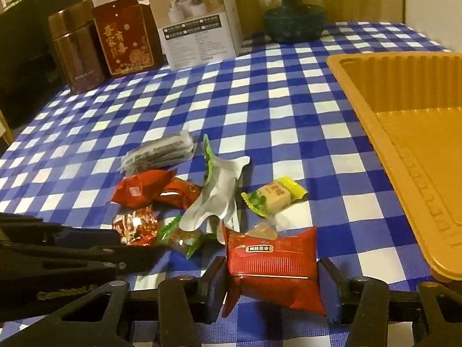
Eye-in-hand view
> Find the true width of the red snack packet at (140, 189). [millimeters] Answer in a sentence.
That'd be about 28 mm.
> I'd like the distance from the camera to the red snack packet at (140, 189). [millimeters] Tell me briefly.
260 mm from the camera.
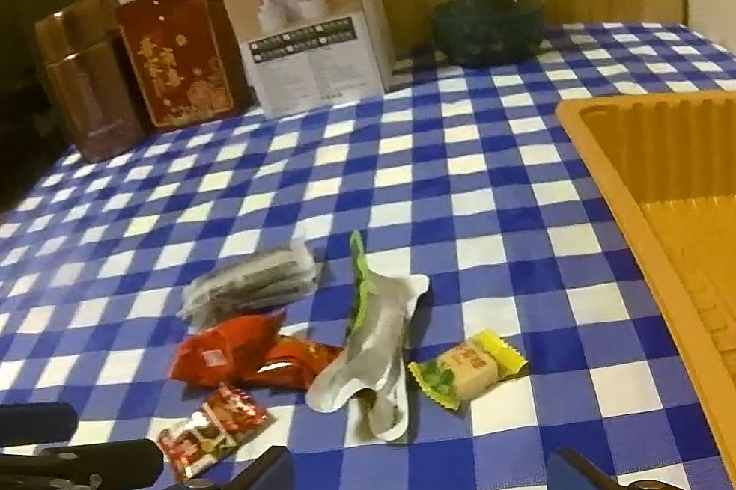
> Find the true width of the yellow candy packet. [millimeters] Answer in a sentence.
That'd be about 25 mm.
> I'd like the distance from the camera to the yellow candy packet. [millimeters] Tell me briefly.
246 mm from the camera.
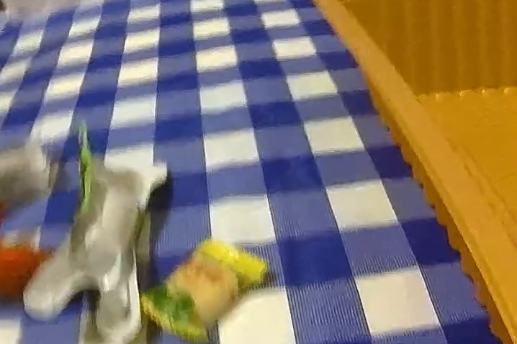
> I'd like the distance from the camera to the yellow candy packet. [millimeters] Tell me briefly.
209 mm from the camera.
